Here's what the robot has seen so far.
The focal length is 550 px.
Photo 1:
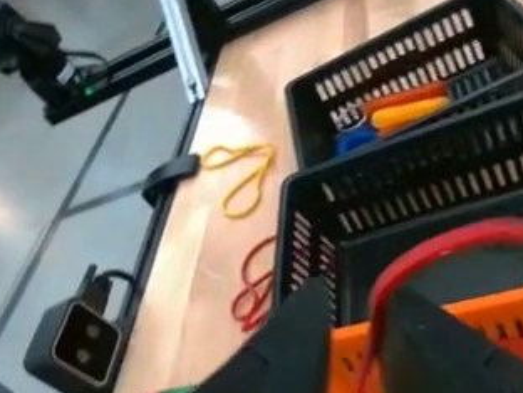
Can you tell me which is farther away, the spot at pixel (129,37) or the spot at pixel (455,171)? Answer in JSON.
{"answer": "spot at pixel (129,37)"}
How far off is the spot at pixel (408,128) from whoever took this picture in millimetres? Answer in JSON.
{"answer_mm": 286}
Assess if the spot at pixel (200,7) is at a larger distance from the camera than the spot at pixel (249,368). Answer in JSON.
{"answer": true}
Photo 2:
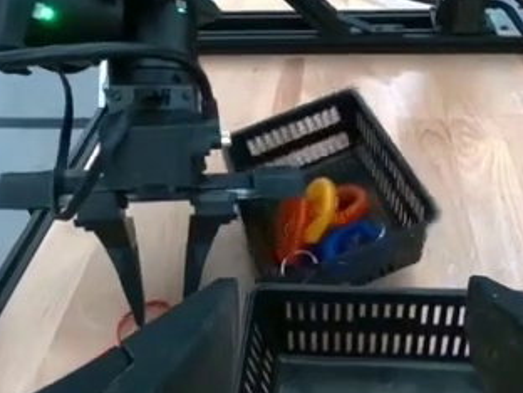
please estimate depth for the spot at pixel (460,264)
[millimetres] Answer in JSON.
{"answer_mm": 370}
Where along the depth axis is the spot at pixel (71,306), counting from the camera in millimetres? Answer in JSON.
{"answer_mm": 376}
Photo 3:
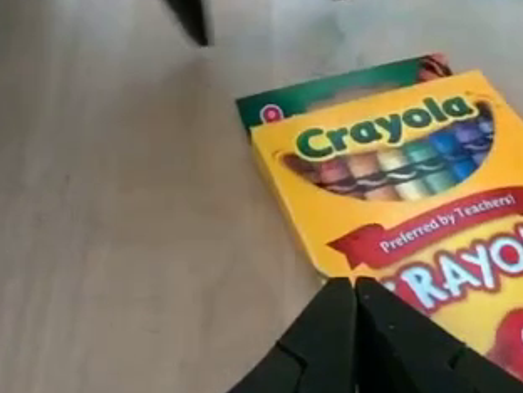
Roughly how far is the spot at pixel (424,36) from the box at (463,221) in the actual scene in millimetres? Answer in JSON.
{"answer_mm": 87}
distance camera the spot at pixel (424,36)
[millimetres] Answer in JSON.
{"answer_mm": 187}
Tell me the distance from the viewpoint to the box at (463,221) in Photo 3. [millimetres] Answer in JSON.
{"answer_mm": 126}
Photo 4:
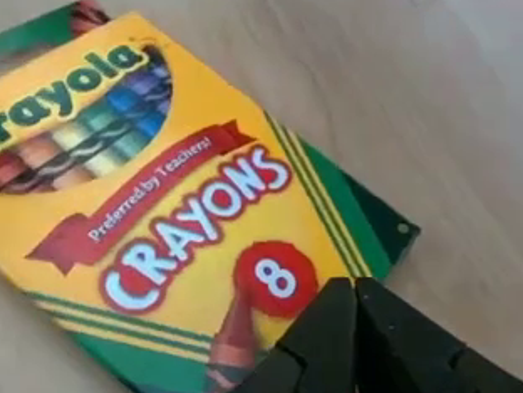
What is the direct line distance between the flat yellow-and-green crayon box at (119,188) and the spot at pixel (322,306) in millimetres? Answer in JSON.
{"answer_mm": 56}
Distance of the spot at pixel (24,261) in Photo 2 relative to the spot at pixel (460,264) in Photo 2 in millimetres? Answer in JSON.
{"answer_mm": 318}
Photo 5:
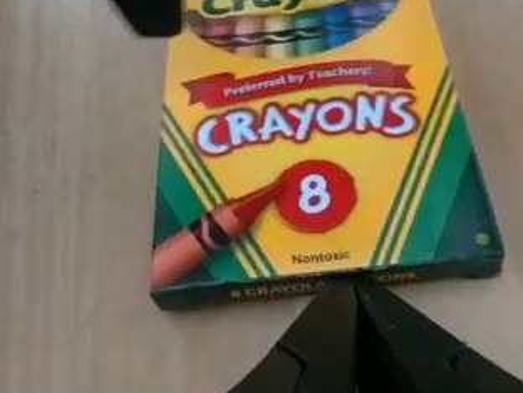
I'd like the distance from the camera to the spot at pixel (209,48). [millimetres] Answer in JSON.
{"answer_mm": 148}
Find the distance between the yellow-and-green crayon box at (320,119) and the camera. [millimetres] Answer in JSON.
{"answer_mm": 130}
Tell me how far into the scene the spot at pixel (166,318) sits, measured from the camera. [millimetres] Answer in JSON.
{"answer_mm": 118}
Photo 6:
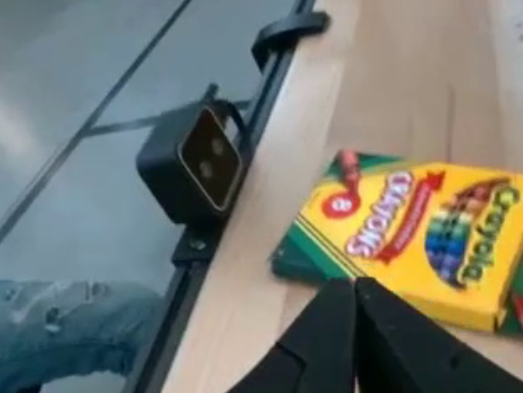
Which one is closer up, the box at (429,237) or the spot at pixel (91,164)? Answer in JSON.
{"answer": "box at (429,237)"}
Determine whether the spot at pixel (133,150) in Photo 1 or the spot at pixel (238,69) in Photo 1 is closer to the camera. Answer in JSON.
{"answer": "spot at pixel (238,69) in Photo 1"}
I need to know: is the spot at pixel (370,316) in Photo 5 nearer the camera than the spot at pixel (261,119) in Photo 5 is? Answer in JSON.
{"answer": true}
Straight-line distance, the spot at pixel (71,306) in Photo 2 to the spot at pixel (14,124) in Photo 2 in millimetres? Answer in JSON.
{"answer_mm": 1961}
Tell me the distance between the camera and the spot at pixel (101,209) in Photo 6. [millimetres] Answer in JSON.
{"answer_mm": 1944}
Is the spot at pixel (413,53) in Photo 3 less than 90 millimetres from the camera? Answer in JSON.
{"answer": false}
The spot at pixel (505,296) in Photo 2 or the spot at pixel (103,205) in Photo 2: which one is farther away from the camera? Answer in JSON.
{"answer": "spot at pixel (103,205) in Photo 2"}
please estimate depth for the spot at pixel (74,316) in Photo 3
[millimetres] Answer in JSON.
{"answer_mm": 122}
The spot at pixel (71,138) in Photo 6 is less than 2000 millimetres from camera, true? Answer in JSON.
{"answer": false}
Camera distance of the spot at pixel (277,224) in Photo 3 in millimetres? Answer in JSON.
{"answer_mm": 136}
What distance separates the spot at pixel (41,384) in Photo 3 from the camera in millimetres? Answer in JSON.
{"answer_mm": 113}
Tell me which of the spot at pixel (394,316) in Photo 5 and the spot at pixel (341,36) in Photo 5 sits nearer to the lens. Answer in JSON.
{"answer": "spot at pixel (394,316) in Photo 5"}
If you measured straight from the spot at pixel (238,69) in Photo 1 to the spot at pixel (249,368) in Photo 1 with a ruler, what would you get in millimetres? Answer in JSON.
{"answer_mm": 551}
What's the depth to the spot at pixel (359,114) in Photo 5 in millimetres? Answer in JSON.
{"answer_mm": 129}
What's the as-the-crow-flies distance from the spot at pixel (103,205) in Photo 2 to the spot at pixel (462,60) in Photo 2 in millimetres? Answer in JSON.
{"answer_mm": 434}
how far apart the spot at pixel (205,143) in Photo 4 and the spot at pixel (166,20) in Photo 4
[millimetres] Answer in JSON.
{"answer_mm": 58}
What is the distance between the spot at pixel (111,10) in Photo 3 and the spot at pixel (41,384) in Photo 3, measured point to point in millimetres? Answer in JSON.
{"answer_mm": 132}
